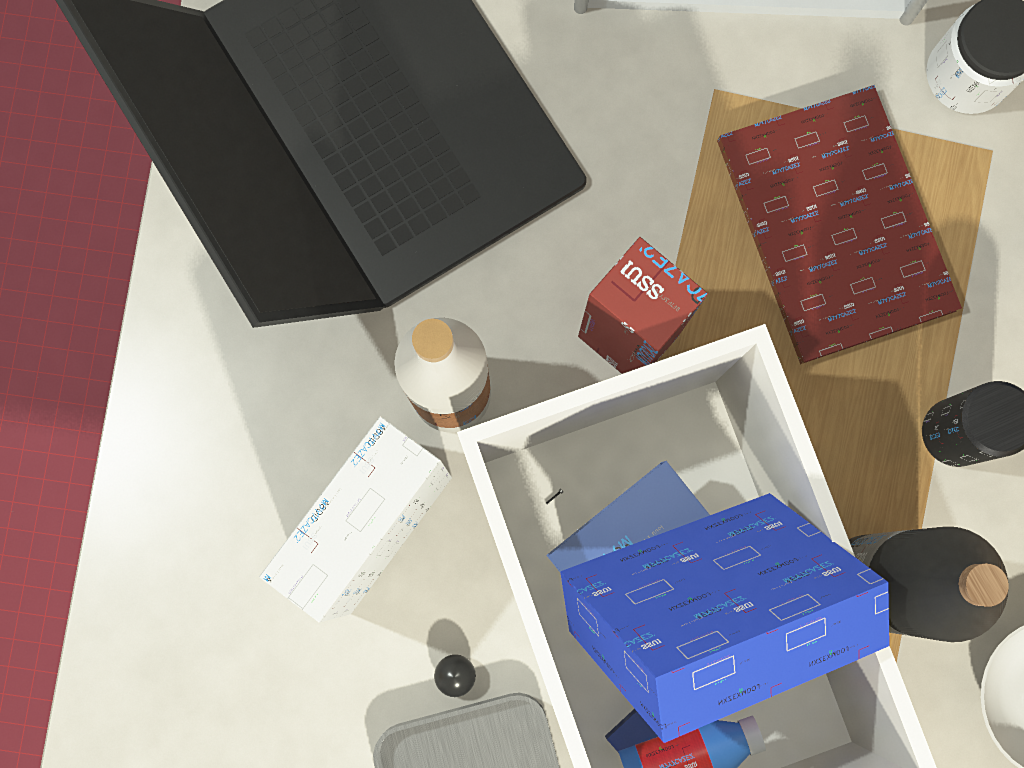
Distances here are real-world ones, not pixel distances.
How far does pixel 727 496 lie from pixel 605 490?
11.6 centimetres

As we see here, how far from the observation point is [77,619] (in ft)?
4.077

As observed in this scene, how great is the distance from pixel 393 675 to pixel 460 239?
41.8 centimetres

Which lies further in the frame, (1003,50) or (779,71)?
(779,71)

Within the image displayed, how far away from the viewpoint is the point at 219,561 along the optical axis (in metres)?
1.250

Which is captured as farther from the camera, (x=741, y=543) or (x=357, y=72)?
(x=357, y=72)

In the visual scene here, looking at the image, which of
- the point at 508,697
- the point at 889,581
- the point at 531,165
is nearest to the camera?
the point at 889,581

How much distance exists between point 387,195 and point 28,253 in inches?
44.91

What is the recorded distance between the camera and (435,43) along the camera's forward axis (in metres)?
1.309

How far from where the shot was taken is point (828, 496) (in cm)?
103.7

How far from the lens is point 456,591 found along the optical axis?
1.246 m

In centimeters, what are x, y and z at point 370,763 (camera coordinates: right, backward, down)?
(-13.1, -122.4, 35.0)

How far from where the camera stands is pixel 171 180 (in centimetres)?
109.2

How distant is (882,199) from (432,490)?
51.9 cm

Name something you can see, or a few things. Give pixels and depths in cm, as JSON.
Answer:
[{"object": "bottle", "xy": [699, 747], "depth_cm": 108.0}, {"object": "book", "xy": [838, 224], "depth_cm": 127.6}]

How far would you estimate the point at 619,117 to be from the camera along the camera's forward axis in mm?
1310

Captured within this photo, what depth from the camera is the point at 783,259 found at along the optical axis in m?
1.272

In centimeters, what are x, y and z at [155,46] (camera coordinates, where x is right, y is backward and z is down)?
(-32.1, -119.5, -30.4)
